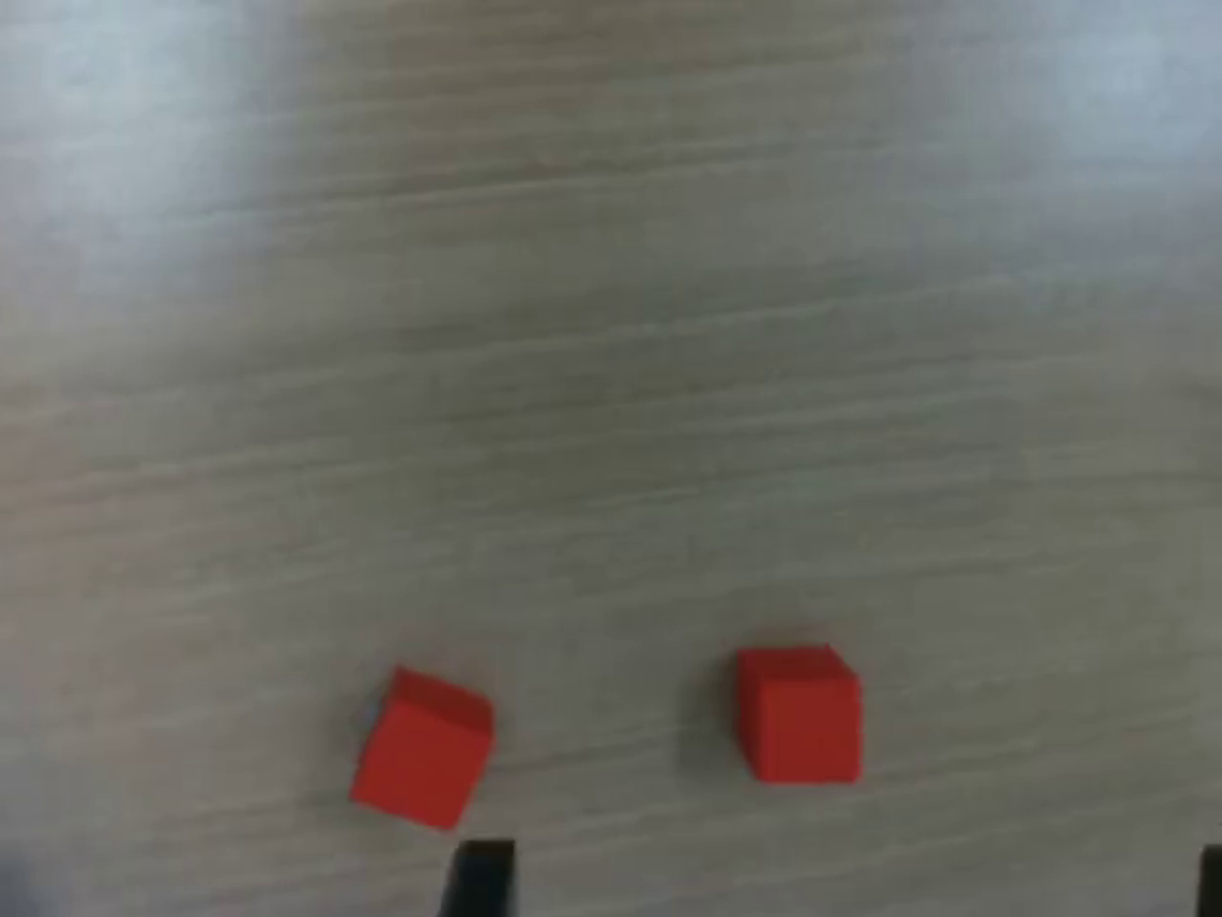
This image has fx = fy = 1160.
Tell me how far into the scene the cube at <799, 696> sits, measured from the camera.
27.5 cm
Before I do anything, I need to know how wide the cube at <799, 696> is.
3.1 cm
